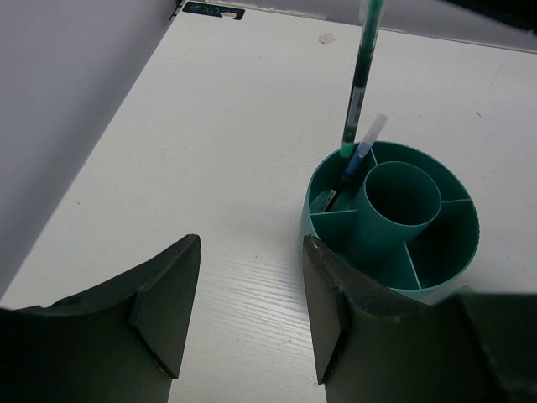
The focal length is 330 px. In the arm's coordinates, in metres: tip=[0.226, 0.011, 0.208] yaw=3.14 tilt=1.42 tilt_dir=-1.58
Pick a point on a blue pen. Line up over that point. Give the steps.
Blue pen: pixel (370, 138)
Spot straight below the gripper: (247, 327)
Gap right in the picture ≈ 0.110 m
Gap up in the picture ≈ 0.147 m
Picture right, in the arm's axes = (cos(yaw), sin(yaw)) = (cos(3.14), sin(3.14)) = (-1.000, 0.002)
Picture up, in the arm's axes = (-sin(yaw), cos(yaw)) = (-0.002, -1.000)
Move = gap right · picture right + gap up · picture up = 0.110 · (-1.000, 0.002) + 0.147 · (-0.002, -1.000) = (-0.110, -0.147) m
New position = tip + move = (0.226, 0.011) + (-0.110, -0.147) = (0.116, -0.136) m
Length of the move = √((-0.110)² + (-0.147)²) = 0.184 m
Already lined up (within 0.02 m)? 0.184 ≥ 0.02, so no
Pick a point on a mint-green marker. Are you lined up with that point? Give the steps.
Mint-green marker: pixel (370, 31)
Spot straight below the gripper: (247, 327)
Gap right in the picture ≈ 0.069 m
Gap up in the picture ≈ 0.127 m
Picture right, in the arm's axes = (cos(yaw), sin(yaw)) = (cos(3.14), sin(3.14)) = (-1.000, 0.002)
Picture up, in the arm's axes = (-sin(yaw), cos(yaw)) = (-0.002, -1.000)
Move = gap right · picture right + gap up · picture up = 0.069 · (-1.000, 0.002) + 0.127 · (-0.002, -1.000) = (-0.069, -0.127) m
New position = tip + move = (0.226, 0.011) + (-0.069, -0.127) = (0.157, -0.116) m
Length of the move = √((-0.069)² + (-0.127)²) = 0.145 m
Lined up (within 0.02 m)? 0.145 ≥ 0.02, so no
